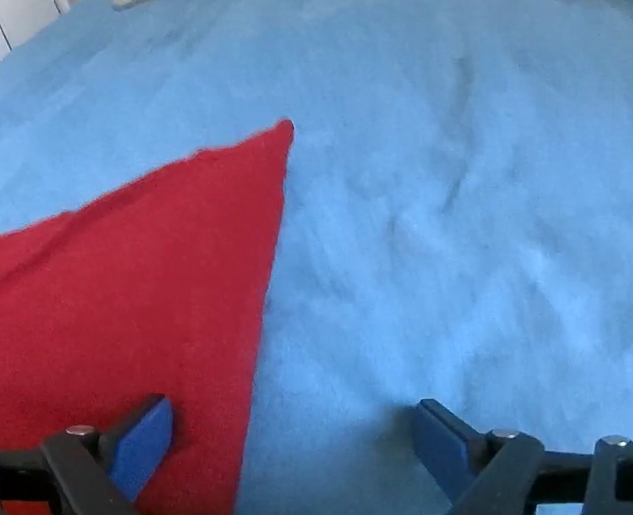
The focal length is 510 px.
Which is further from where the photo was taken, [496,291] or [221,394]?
[496,291]

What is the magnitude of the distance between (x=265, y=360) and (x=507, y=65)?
0.989 ft

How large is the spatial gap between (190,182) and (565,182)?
0.18 metres

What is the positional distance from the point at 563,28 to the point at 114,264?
0.42m

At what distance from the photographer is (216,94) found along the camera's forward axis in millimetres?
422

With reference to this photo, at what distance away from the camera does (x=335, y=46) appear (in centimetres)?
46.4

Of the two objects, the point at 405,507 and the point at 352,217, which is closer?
the point at 405,507

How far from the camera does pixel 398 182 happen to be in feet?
0.82

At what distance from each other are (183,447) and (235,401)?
21 mm

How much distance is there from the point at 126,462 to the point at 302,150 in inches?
8.96

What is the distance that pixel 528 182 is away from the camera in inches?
8.98

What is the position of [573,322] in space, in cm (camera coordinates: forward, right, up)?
(16.0, 9.0, -2.1)

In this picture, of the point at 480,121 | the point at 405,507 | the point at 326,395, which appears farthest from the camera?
the point at 480,121

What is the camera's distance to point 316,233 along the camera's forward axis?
8.93 inches

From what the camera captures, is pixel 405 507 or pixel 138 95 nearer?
pixel 405 507

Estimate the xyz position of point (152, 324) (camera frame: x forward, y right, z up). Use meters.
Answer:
(0.167, -0.057, -0.022)

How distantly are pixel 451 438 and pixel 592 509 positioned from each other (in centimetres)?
4.4

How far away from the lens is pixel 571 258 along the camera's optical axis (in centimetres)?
18.4

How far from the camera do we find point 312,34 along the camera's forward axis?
20.51 inches

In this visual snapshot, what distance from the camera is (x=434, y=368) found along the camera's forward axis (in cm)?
15.9

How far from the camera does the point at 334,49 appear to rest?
457mm

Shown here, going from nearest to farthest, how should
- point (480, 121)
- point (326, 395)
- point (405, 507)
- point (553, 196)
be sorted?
point (405, 507), point (326, 395), point (553, 196), point (480, 121)

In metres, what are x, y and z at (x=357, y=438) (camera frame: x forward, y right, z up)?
(0.144, 0.013, -0.054)
